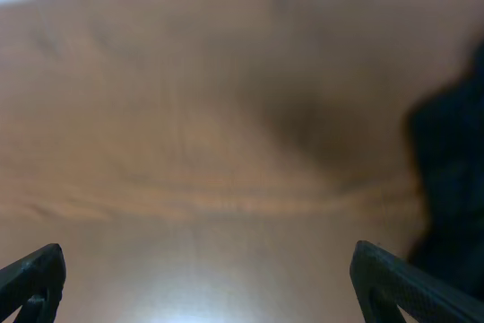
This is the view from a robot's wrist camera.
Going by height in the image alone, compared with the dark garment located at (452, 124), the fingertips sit lower.
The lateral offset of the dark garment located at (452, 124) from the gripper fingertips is 23.1 centimeters right.
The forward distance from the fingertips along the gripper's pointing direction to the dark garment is 19.0 centimeters.
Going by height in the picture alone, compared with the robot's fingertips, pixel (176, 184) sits higher.
